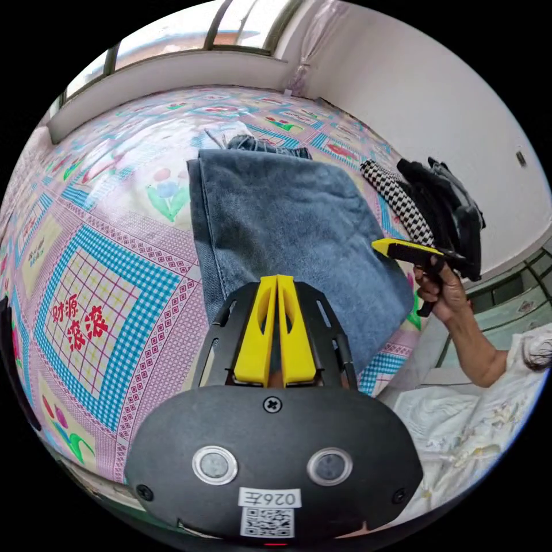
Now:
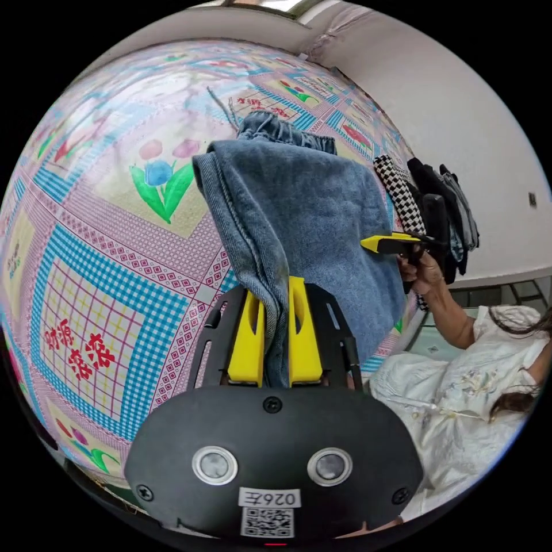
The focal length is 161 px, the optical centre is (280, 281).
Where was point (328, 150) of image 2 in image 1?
[302, 157]
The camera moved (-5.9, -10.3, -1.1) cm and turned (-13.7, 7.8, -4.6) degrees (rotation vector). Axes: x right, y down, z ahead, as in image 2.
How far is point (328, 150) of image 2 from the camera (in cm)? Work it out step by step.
Match in image 1: (302, 157)
Lens distortion: too large to triangulate
Depth ≈ 27.3 cm
